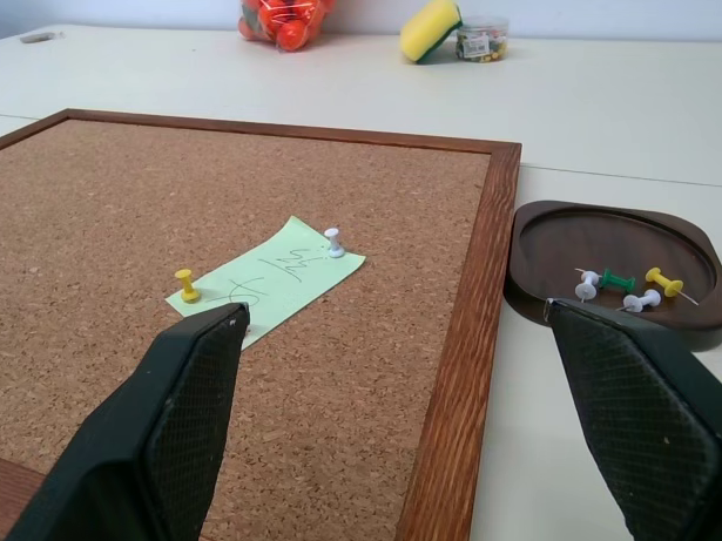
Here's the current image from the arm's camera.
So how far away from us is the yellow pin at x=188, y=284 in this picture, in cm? Approximately 19.0 cm
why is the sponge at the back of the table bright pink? it isn't, it's yellow and green
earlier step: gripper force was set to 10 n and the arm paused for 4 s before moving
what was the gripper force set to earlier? 10 n
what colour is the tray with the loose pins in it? dark brown
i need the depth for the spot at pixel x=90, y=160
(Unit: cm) Approximately 31.6 cm
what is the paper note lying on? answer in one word corkboard
